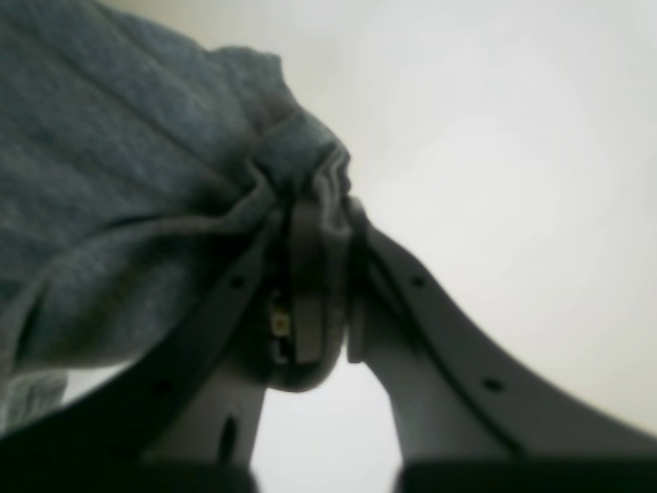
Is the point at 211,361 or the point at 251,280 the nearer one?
the point at 211,361
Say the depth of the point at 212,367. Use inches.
2.5in
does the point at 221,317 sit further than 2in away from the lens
yes
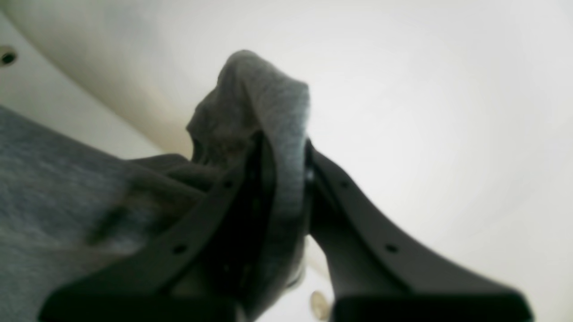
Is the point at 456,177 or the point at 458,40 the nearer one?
the point at 458,40
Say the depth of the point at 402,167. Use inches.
18.7in
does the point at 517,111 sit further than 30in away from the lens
no
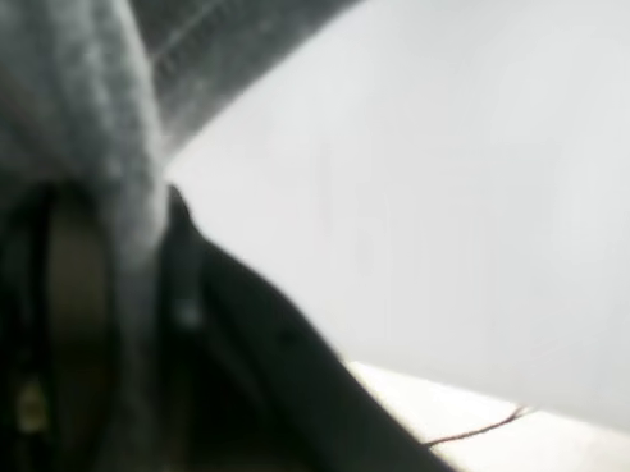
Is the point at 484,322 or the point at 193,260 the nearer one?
the point at 193,260
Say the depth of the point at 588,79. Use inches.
5.5in
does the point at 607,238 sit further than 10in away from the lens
no
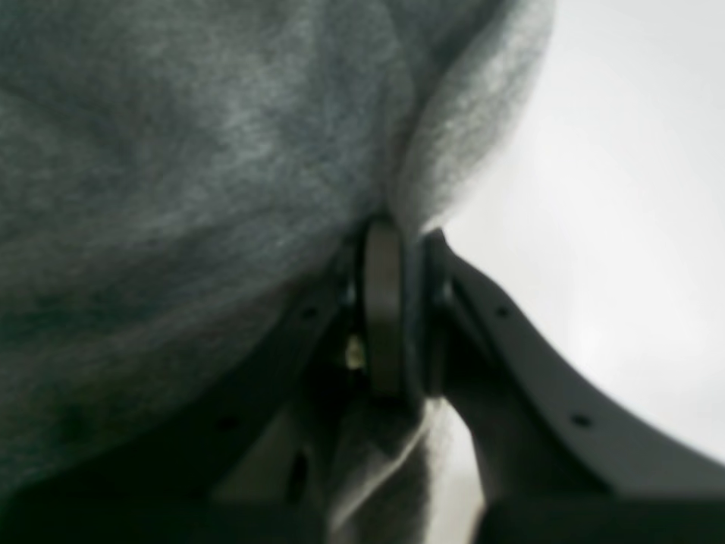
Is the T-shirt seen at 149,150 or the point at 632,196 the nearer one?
the T-shirt seen at 149,150
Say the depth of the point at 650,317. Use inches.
5.4in
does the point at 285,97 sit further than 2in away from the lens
yes
